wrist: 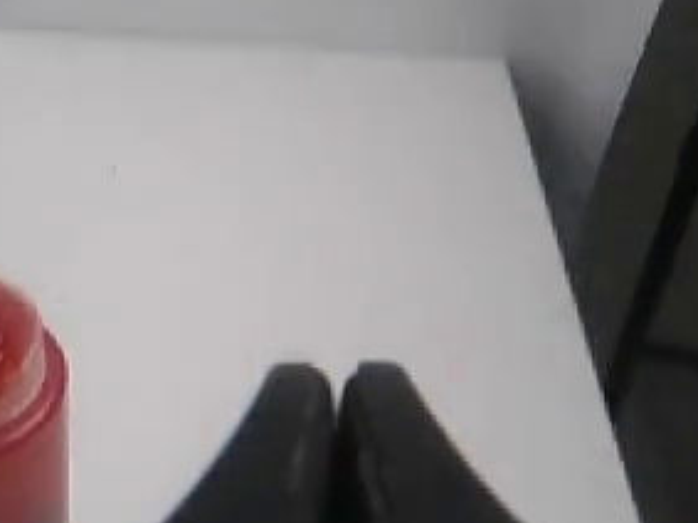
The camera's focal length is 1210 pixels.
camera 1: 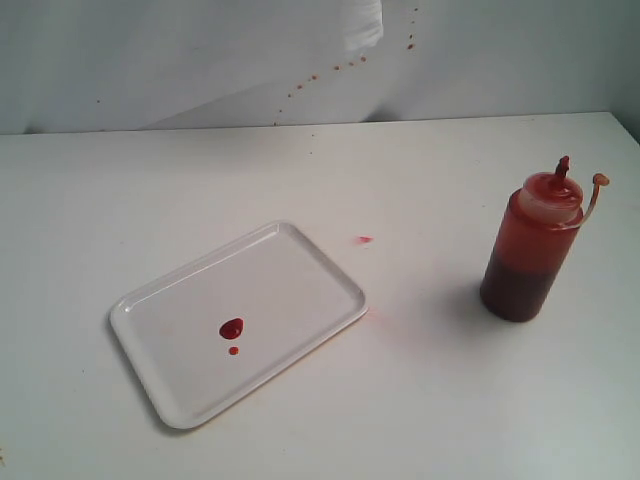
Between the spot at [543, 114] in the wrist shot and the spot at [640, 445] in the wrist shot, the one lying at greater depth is the spot at [640, 445] in the wrist shot.
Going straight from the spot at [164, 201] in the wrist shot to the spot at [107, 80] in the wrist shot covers 12 cm.
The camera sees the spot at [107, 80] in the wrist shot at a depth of 80 cm.
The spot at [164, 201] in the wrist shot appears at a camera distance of 73 cm.
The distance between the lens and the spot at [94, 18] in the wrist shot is 81 cm.
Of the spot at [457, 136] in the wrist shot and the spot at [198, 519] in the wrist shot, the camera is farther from the spot at [457, 136] in the wrist shot.
